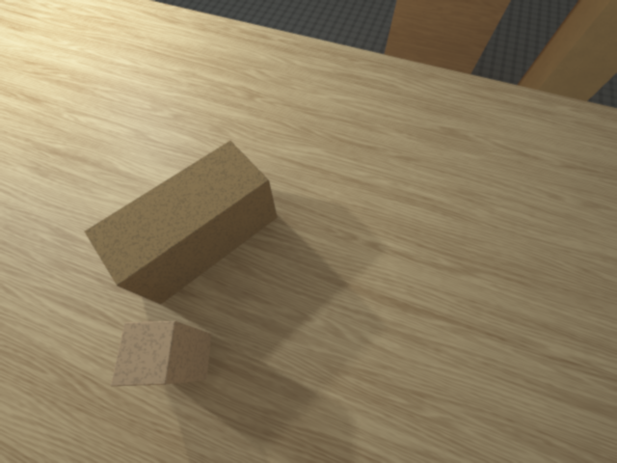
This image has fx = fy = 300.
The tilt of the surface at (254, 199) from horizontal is 90 deg.
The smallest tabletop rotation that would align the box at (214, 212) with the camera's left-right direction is 41 deg.
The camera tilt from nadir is 25 deg.
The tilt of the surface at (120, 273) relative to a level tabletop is 0 deg.
